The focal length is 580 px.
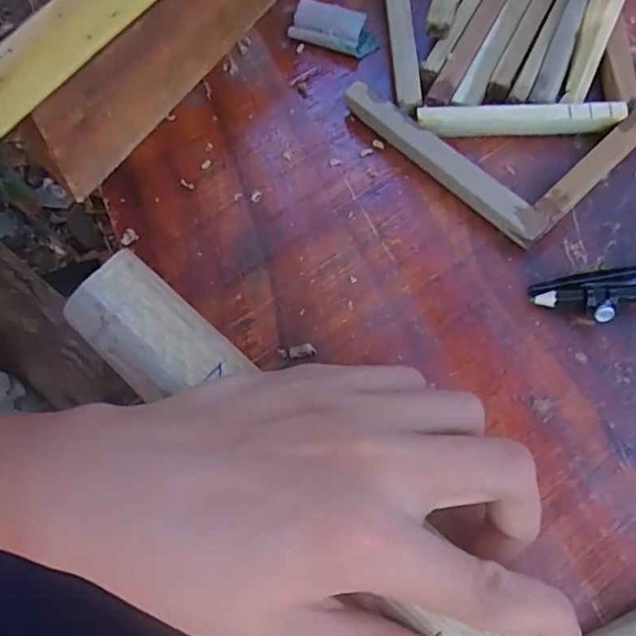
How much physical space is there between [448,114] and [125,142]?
16.4cm

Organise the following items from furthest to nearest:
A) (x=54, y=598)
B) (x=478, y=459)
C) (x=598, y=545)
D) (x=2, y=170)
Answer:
(x=2, y=170) → (x=54, y=598) → (x=598, y=545) → (x=478, y=459)

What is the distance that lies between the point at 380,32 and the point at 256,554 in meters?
0.287

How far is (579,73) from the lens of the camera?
293 mm

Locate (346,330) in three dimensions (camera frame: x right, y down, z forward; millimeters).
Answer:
(12, 5, 253)

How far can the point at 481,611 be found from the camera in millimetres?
169

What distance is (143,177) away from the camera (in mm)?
297

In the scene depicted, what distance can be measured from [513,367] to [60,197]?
4.708 ft

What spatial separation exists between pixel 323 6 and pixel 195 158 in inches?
4.76

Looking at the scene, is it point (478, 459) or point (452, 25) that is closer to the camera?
point (478, 459)

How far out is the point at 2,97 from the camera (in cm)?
23.9

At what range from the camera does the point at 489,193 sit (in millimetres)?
261

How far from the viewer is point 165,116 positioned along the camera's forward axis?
311 millimetres

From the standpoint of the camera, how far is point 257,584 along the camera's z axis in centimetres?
16.5

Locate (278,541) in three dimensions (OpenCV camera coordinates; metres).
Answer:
(-0.011, 0.062, 0.160)

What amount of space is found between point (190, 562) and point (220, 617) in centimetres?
2.0

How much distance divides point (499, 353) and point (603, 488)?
0.211ft

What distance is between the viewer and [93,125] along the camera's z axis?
0.276 metres

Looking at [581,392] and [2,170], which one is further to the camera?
[2,170]

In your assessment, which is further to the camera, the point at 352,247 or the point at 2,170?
the point at 2,170

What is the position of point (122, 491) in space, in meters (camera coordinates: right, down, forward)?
(-0.059, 0.052, 0.175)

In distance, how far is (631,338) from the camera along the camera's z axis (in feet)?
0.797

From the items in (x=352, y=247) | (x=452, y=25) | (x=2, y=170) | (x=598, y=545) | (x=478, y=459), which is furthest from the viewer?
(x=2, y=170)
